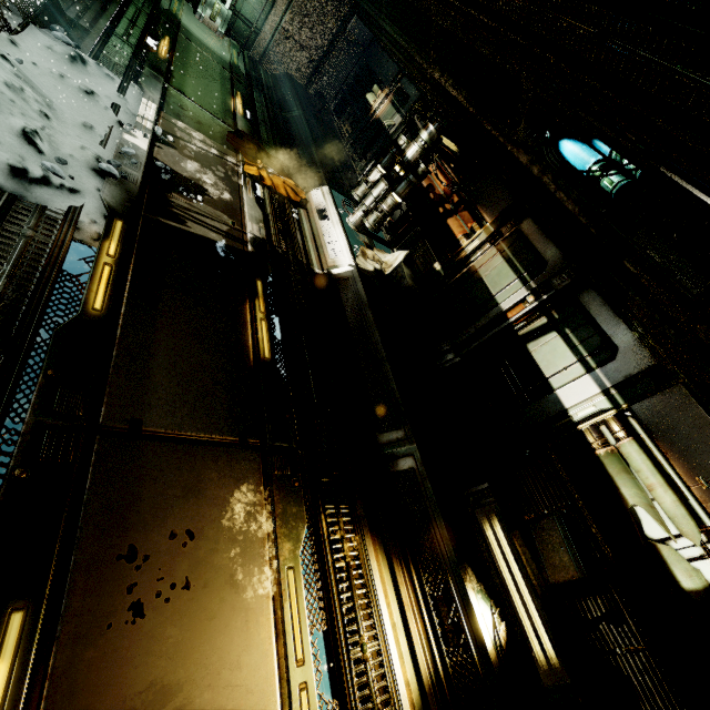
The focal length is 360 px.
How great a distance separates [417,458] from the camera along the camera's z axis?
450 centimetres

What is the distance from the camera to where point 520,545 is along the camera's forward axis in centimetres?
411

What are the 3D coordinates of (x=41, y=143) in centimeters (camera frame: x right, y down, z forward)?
(-321, -216, 364)

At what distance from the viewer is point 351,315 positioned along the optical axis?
5.96 m

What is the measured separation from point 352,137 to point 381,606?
12743 millimetres

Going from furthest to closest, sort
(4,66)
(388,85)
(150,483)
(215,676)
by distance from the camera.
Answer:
(388,85), (4,66), (150,483), (215,676)

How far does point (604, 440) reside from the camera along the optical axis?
15.4 feet

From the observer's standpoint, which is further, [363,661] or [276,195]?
[276,195]

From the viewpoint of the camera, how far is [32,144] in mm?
3531

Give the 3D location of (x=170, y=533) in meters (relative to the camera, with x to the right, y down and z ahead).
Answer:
(-1.35, 1.30, 2.60)

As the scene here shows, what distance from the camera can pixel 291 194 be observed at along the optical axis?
7.41 meters

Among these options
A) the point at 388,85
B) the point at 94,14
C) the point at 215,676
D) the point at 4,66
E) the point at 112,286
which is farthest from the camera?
the point at 388,85

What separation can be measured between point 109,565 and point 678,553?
222 inches

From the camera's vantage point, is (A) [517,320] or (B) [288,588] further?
(A) [517,320]

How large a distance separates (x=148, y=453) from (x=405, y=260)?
6028 mm

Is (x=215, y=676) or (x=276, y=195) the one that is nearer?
(x=215, y=676)

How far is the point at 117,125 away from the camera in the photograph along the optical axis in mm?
4906

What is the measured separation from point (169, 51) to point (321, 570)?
402 inches

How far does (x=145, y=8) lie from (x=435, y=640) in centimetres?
1308

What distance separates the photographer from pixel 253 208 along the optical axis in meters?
6.14

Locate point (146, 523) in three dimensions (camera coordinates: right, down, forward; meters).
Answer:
(-1.49, 1.20, 2.54)

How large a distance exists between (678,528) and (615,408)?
143cm

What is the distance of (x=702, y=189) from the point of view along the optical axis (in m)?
3.65
